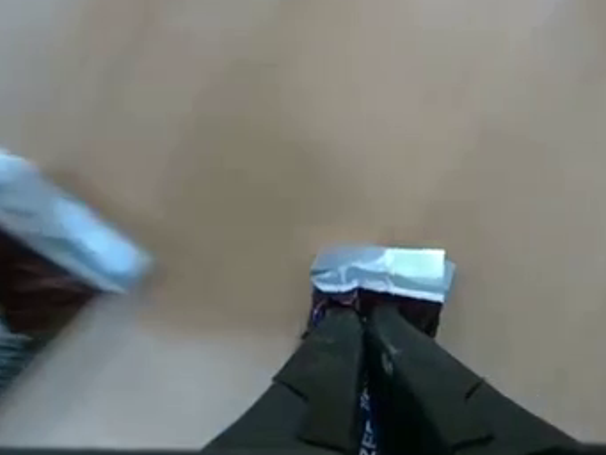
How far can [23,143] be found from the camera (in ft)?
0.331

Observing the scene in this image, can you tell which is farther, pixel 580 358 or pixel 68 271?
pixel 580 358

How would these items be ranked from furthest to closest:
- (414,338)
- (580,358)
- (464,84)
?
1. (580,358)
2. (464,84)
3. (414,338)

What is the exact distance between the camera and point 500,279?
122 millimetres

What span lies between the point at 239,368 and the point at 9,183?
0.055 m

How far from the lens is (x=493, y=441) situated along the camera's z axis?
59 millimetres

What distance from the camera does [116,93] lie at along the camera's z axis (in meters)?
0.101

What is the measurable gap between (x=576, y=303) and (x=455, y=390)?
0.225ft

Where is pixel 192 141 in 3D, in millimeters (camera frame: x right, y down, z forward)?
(-20, -16, 105)

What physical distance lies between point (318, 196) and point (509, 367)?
0.059m

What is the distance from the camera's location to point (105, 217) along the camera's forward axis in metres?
0.106

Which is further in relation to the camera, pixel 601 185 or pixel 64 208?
pixel 601 185

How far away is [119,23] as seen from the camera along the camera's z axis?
0.323 ft

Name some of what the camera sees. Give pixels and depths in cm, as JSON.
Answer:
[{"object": "dark candy", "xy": [379, 274], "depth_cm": 11.2}]

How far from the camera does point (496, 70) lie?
11.0 centimetres

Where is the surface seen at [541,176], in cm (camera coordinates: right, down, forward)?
(4.9, -1.0, 11.7)

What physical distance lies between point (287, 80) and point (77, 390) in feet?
0.239

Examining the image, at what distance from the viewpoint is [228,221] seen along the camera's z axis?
0.110 metres
